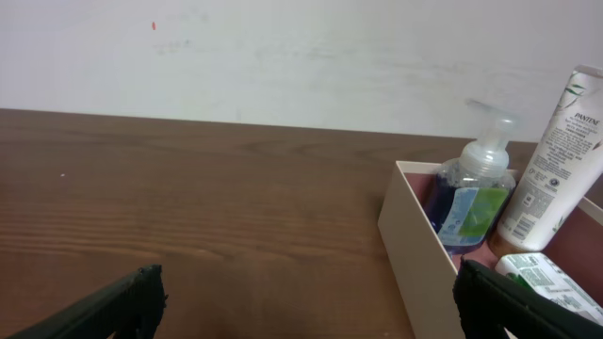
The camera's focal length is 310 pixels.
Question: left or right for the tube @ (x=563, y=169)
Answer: right

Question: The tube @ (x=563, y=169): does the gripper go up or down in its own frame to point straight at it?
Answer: down

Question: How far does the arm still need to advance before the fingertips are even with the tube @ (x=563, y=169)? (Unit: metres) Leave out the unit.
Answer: 0.183

